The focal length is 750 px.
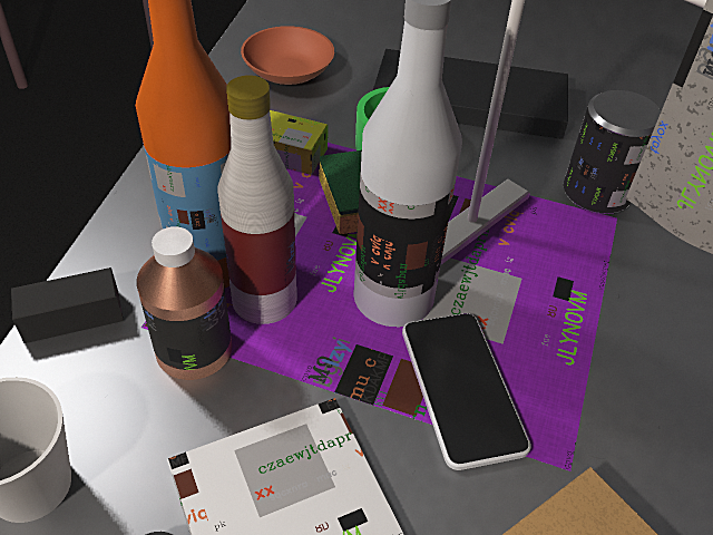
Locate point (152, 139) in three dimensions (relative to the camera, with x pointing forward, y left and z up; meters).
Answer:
(0.580, 0.158, 0.099)

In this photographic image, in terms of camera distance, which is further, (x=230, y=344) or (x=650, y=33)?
(x=650, y=33)

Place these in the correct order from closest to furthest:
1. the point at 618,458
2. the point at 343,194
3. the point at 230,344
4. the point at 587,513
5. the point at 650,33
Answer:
the point at 587,513 → the point at 618,458 → the point at 230,344 → the point at 343,194 → the point at 650,33

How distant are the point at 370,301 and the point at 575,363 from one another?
18.9cm

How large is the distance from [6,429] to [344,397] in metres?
0.26

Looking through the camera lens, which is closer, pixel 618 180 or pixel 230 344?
pixel 230 344

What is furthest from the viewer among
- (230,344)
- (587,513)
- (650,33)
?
(650,33)

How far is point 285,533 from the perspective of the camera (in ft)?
1.75

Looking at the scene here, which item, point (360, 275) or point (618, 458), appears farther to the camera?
point (360, 275)

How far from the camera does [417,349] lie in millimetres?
655

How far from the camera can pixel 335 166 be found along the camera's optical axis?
0.78 meters

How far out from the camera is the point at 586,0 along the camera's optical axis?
3.641ft

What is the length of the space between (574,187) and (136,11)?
1.95m

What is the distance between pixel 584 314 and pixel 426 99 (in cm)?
29.0

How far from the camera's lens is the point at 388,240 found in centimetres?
60.3

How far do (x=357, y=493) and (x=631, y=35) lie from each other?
2.608 ft

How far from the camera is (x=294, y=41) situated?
973 millimetres

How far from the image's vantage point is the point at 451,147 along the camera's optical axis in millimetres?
551

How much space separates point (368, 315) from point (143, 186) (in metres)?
0.29

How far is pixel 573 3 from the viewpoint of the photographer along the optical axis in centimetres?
110.1

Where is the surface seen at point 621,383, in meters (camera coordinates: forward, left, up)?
(0.649, -0.229, -0.101)

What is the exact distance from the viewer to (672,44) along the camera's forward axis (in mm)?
1036

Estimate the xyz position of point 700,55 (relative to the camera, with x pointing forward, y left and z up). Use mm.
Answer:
(498, -229, 141)
